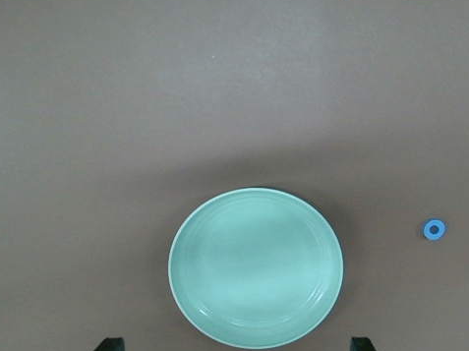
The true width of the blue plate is 197 millimeters.
